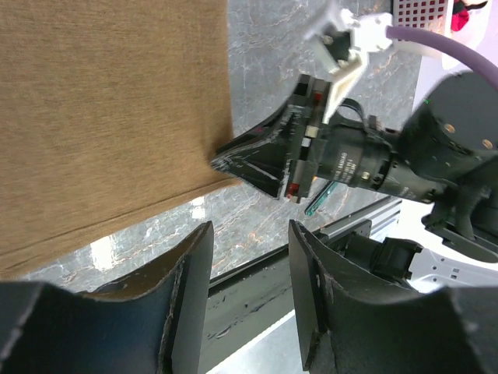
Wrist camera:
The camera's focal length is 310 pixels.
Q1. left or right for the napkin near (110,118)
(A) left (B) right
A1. (A)

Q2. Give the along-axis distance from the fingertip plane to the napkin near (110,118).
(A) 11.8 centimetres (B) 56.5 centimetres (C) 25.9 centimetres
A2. (A)

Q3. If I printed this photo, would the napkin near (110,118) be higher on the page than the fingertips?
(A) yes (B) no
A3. (A)

